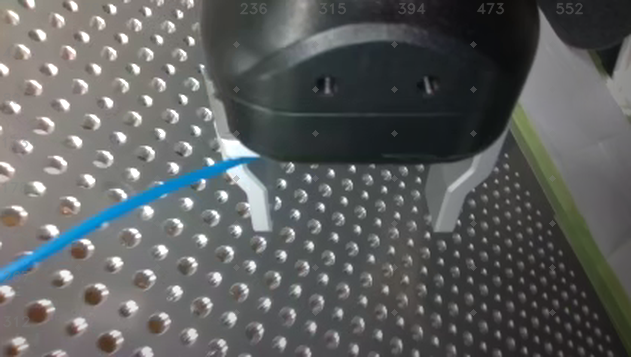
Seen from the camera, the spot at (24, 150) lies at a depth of 0.19 meters.
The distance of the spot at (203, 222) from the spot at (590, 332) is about 0.34 meters.
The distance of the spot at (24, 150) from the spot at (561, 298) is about 0.39 meters.
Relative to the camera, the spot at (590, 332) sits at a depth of 0.38 meters.
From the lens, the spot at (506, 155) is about 0.43 meters away.
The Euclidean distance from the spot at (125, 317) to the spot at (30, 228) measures 0.05 meters.
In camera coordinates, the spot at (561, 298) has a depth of 0.38 meters.
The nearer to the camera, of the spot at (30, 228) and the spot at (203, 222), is the spot at (30, 228).
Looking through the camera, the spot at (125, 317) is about 0.19 meters away.
